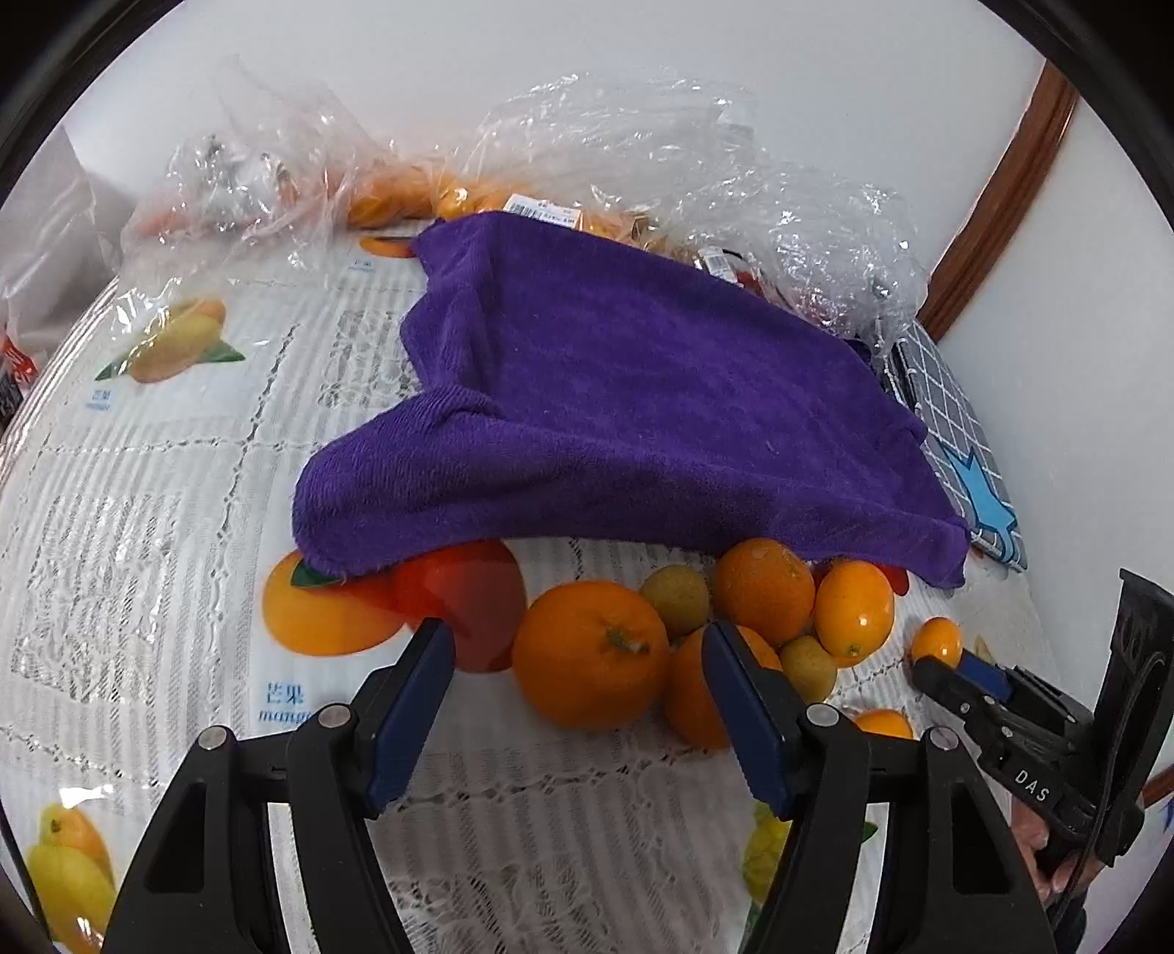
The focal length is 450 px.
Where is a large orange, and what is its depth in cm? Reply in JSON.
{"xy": [593, 643], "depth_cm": 10.4}
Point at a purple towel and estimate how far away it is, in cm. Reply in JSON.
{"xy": [613, 392], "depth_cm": 21.4}
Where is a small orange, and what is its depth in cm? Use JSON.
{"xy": [853, 601], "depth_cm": 13.0}
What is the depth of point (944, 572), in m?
0.227
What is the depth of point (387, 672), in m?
0.085
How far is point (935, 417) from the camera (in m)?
0.369
